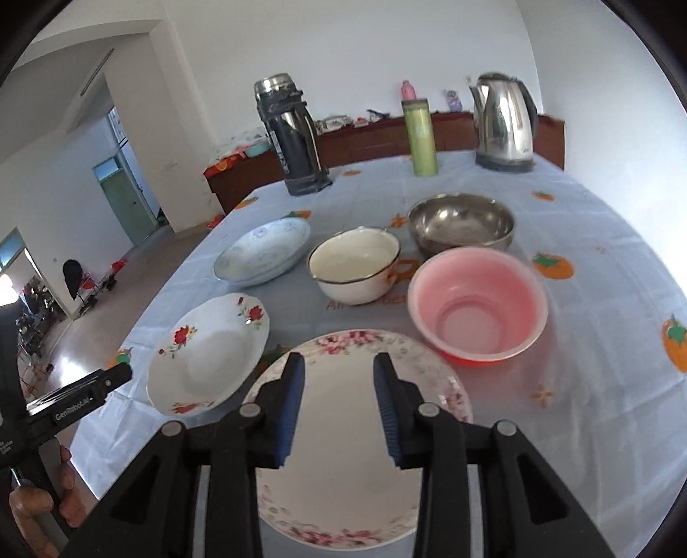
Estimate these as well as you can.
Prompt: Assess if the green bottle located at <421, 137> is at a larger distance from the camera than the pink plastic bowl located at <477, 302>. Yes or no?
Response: yes

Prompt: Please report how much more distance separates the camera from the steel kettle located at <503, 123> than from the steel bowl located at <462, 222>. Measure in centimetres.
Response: 15.3 cm

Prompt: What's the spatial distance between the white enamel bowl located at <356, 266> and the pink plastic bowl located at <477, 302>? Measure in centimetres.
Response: 15.1 cm

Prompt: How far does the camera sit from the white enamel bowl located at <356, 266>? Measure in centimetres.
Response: 32.5 cm

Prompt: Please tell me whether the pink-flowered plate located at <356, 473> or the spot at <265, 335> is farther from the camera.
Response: the spot at <265, 335>

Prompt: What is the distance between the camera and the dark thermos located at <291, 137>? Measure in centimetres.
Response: 57.3 cm

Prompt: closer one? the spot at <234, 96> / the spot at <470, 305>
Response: the spot at <470, 305>

